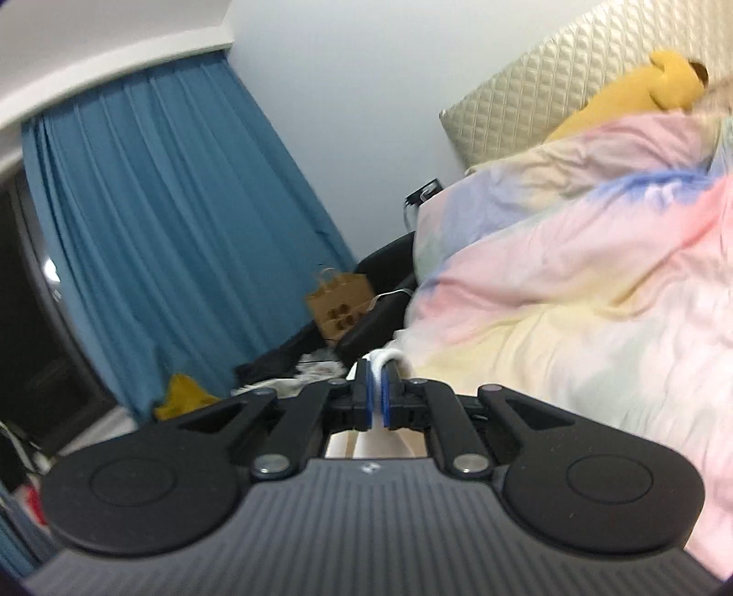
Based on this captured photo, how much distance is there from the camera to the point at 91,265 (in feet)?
3.77

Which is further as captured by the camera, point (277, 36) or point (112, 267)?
point (277, 36)

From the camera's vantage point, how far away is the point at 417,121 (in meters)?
1.34

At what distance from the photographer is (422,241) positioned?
3.359 ft

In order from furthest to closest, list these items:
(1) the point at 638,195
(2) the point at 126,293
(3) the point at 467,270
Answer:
(2) the point at 126,293 > (3) the point at 467,270 > (1) the point at 638,195

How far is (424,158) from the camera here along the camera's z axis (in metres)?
1.42

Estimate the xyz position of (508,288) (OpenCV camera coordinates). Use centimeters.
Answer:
(22.9, 0.1, 55.2)

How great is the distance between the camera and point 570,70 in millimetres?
775

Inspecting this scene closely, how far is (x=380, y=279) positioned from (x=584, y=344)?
128.9 cm

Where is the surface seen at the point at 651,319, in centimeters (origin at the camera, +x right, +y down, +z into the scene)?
(32.1, 3.6, 29.6)

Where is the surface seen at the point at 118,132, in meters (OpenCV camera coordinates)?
(-1.393, -0.847, 1.316)

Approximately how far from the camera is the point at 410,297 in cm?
117.6

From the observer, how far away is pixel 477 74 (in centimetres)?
106.6

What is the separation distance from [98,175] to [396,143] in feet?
4.97

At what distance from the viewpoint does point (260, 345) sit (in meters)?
1.60

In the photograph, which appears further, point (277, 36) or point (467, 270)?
point (277, 36)

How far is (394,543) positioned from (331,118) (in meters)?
1.82

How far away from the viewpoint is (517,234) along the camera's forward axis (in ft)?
1.93

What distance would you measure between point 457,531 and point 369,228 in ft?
6.07

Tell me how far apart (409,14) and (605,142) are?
1018 mm

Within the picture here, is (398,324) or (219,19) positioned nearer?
(398,324)

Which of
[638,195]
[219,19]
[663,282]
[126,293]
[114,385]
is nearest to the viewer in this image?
[663,282]

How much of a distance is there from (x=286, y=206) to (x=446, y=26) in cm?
128.0
